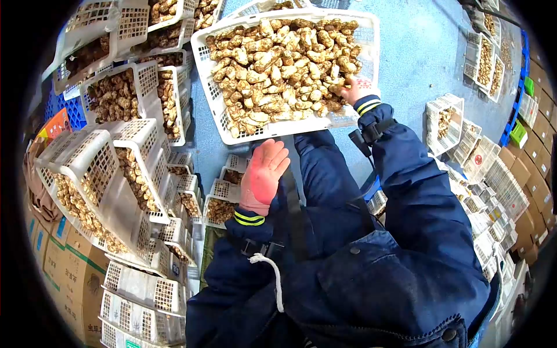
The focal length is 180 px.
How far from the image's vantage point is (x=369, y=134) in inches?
14.12

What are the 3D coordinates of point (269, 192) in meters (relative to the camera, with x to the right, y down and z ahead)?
(-0.047, 0.038, 0.374)

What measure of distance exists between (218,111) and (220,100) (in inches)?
1.42

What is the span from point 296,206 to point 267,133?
0.231 metres

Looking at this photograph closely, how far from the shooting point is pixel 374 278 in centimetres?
15.5

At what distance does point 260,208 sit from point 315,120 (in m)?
0.318

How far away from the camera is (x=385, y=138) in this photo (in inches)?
12.50

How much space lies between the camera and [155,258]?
49.8cm

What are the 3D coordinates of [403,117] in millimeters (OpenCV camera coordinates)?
(798, -406, 1050)

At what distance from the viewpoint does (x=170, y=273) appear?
57.1 centimetres

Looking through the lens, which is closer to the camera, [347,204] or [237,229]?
[237,229]

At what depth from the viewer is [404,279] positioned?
13.4cm

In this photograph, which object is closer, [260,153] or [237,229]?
[237,229]

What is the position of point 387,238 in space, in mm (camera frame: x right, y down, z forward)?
(131, 89, 209)

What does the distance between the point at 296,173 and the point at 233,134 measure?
0.314 meters

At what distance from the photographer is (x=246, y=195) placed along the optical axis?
1.091 feet

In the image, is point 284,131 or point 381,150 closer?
point 381,150

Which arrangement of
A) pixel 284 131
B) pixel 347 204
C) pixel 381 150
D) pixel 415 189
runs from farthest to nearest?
pixel 284 131, pixel 347 204, pixel 381 150, pixel 415 189

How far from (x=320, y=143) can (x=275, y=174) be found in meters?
0.328

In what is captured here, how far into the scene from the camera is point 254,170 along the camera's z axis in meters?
0.334

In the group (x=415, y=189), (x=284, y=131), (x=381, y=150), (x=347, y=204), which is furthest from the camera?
(x=284, y=131)

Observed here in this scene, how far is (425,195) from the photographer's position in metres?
0.245

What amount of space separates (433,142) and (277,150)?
4.604ft
